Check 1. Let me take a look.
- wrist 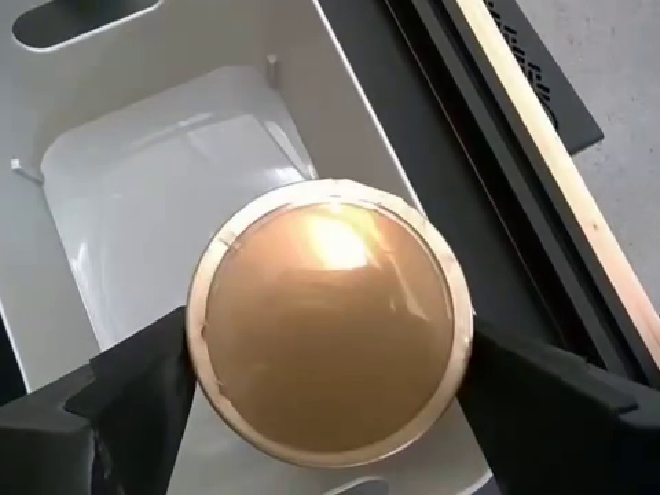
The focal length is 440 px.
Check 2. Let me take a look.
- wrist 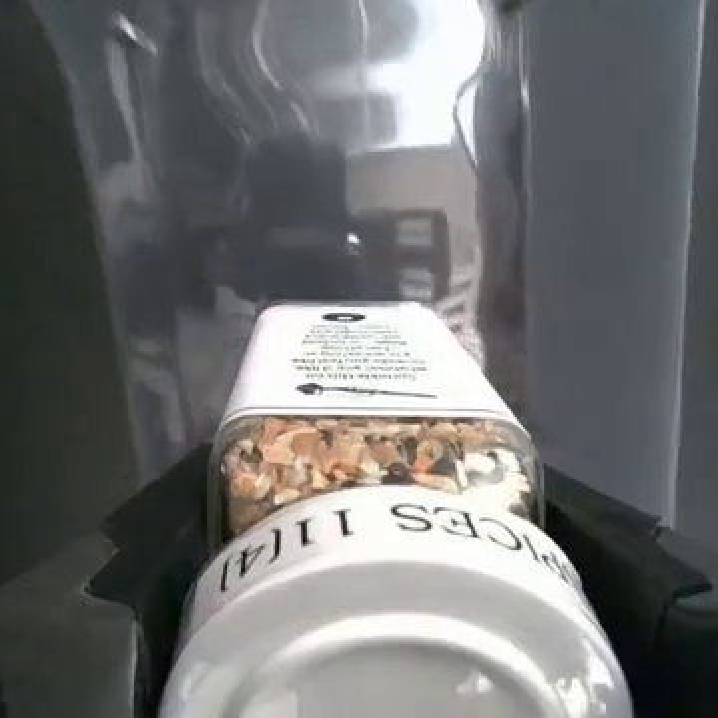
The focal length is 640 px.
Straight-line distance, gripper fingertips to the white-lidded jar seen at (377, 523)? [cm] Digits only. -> 4
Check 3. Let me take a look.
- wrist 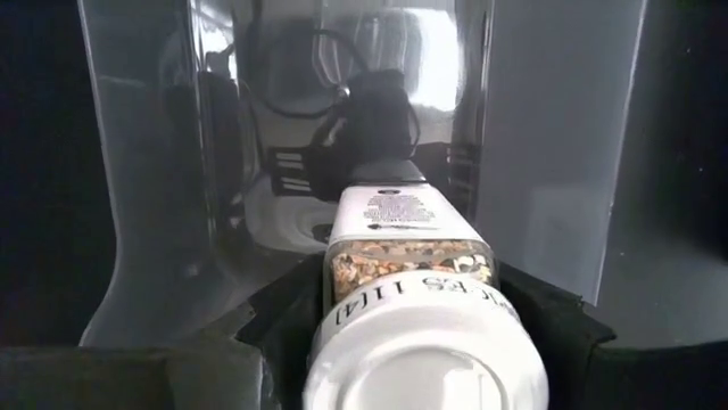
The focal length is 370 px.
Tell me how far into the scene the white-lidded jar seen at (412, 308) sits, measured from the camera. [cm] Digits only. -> 6
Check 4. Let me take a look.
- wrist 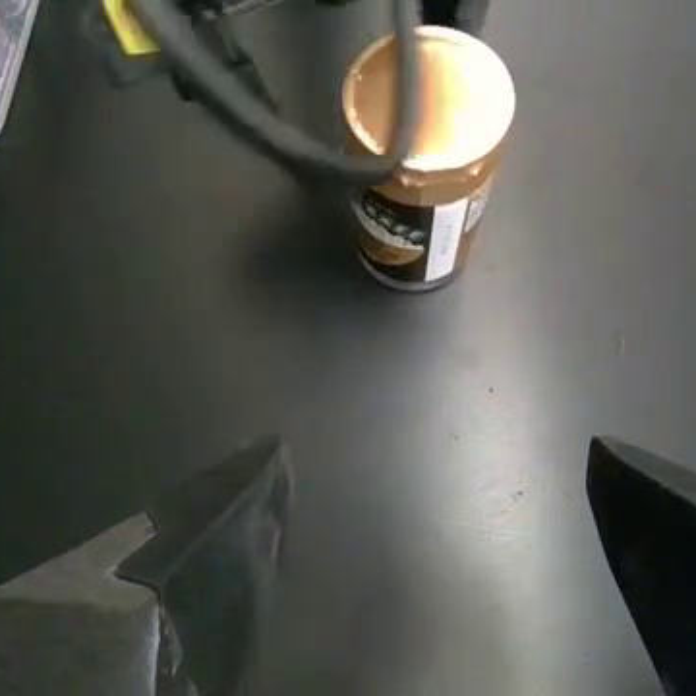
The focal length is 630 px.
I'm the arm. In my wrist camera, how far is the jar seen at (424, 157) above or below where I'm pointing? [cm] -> up by 4
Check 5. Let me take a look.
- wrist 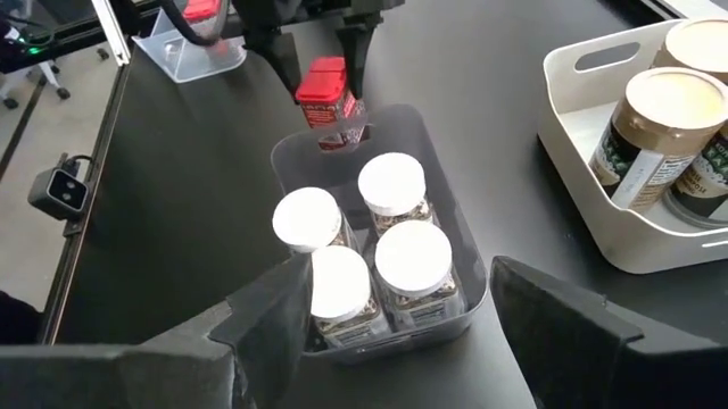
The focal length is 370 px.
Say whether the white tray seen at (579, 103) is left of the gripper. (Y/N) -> N.
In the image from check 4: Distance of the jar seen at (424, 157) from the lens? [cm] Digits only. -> 20
